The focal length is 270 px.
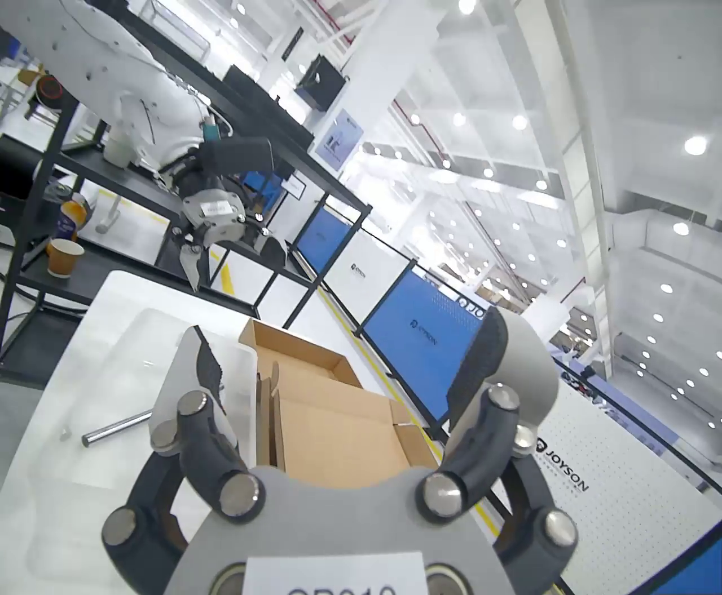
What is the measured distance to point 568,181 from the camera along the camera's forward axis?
321.6 cm

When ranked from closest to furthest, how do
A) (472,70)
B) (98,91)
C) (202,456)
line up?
(202,456)
(98,91)
(472,70)

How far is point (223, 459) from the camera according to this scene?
0.211 ft

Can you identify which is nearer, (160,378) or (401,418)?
(160,378)

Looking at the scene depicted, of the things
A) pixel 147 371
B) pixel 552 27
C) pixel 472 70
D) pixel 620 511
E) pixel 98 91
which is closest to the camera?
pixel 98 91

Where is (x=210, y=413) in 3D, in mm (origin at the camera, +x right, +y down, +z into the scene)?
(-40, 33, 74)

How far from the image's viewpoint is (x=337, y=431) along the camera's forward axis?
42.8 centimetres

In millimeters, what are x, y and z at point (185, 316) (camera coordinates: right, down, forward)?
(-366, 51, 572)

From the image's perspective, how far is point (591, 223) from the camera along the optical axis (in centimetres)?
374.7

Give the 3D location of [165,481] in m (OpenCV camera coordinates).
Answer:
(-0.050, 0.049, 0.067)

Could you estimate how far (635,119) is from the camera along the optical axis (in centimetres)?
271.9

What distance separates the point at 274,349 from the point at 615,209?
550.0cm

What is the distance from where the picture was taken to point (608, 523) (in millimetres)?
1236

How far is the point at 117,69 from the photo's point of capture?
0.281m

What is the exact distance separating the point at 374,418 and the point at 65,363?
48.1 centimetres

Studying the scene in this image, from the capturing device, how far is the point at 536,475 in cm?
7.0

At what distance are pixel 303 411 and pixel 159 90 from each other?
47.2cm

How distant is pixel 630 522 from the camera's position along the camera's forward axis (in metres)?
1.172

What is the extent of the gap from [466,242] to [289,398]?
635.0 centimetres

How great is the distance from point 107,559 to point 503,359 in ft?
1.246

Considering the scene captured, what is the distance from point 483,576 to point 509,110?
4.675 meters

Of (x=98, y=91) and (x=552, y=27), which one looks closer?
(x=98, y=91)

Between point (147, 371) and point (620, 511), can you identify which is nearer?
point (147, 371)
